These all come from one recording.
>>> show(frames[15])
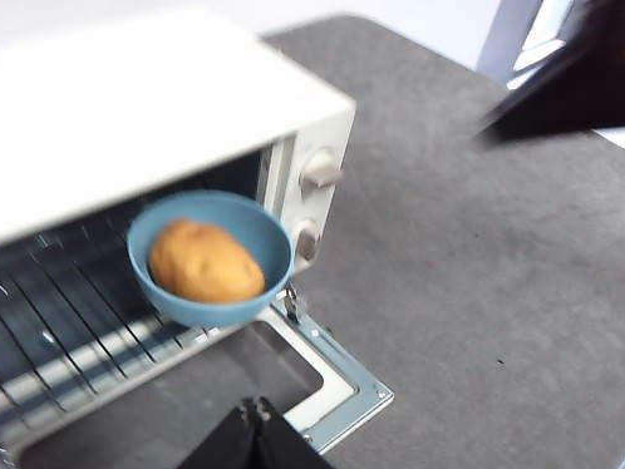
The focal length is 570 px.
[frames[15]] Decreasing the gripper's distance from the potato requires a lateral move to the left.
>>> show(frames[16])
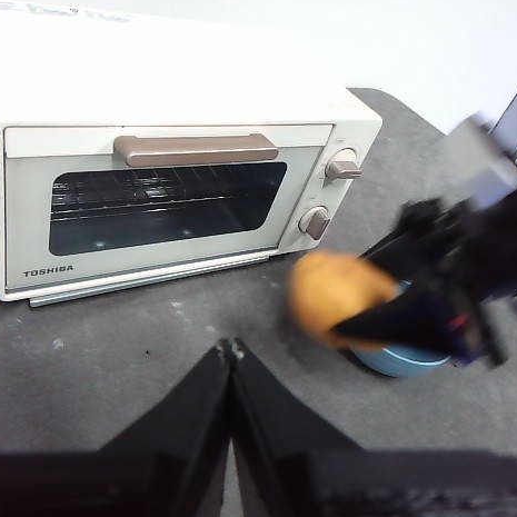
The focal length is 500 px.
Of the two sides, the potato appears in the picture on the right.
